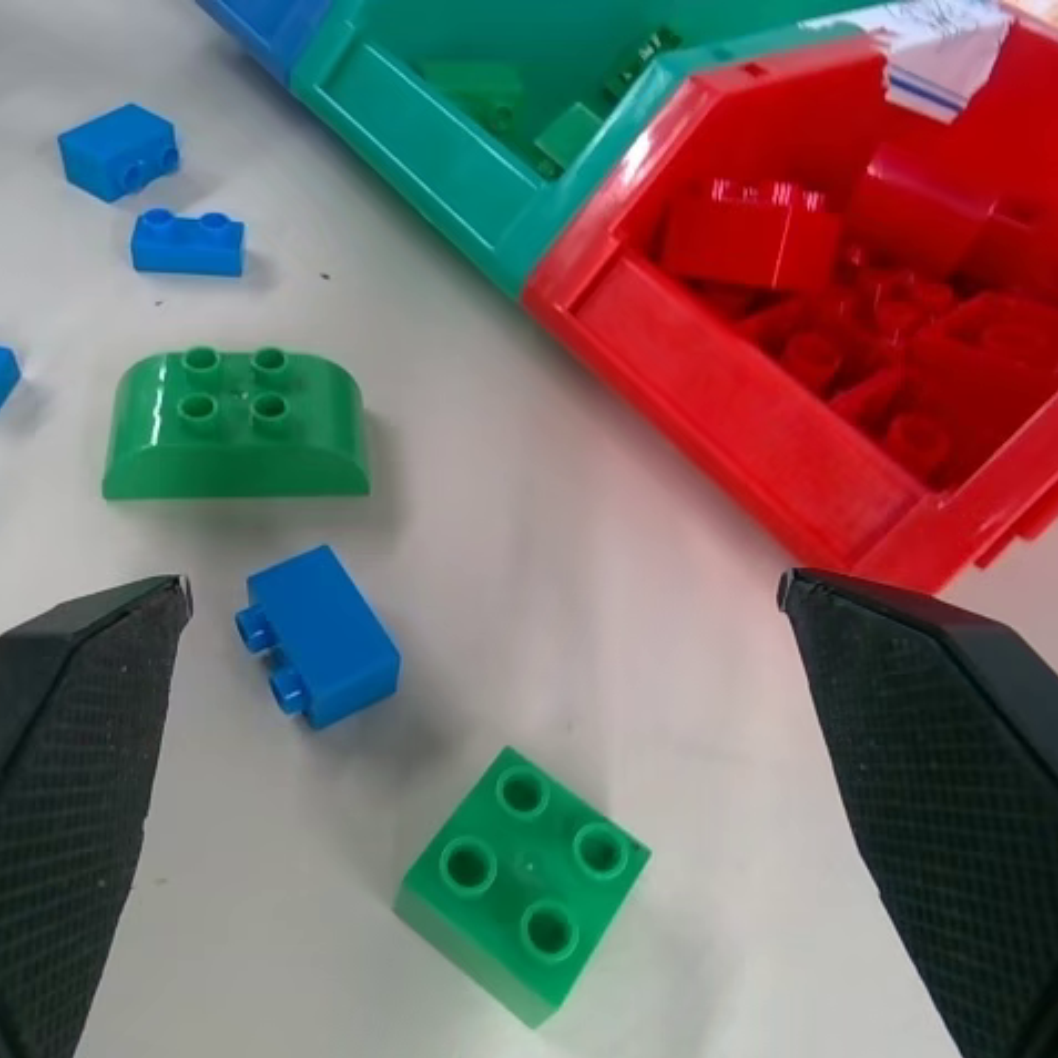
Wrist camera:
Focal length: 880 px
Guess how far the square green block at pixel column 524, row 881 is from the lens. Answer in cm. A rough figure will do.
The square green block at pixel column 524, row 881 sits about 15 centimeters away.

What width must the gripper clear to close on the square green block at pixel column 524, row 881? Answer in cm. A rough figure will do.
Best guess: 3 centimeters.

